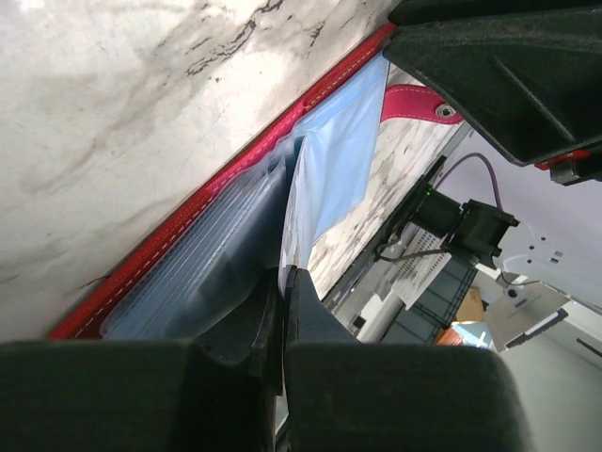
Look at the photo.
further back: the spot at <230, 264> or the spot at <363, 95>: The spot at <363, 95>.
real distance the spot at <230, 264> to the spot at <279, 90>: 5 centimetres.
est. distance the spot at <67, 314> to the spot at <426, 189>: 54 centimetres.
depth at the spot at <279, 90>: 11 centimetres.
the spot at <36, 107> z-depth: 5 centimetres.
